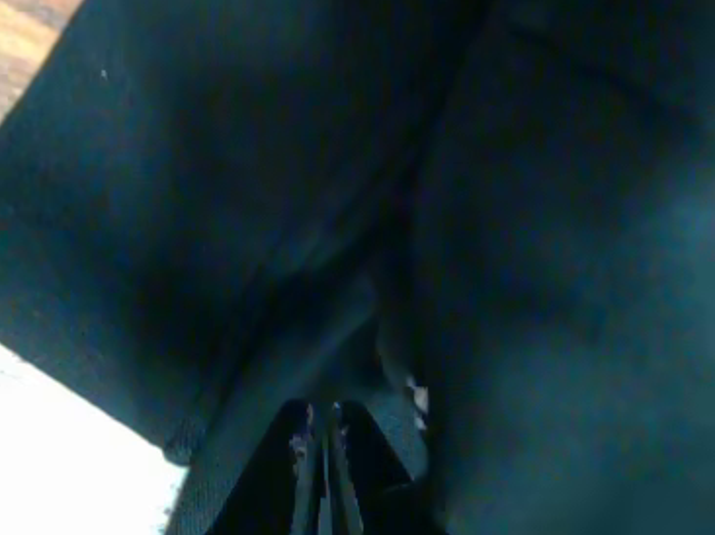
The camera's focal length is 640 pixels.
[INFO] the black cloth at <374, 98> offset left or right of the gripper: Right 1.1 cm
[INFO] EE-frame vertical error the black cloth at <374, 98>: Up 3.3 cm
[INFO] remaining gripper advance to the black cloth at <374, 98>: 6.2 cm
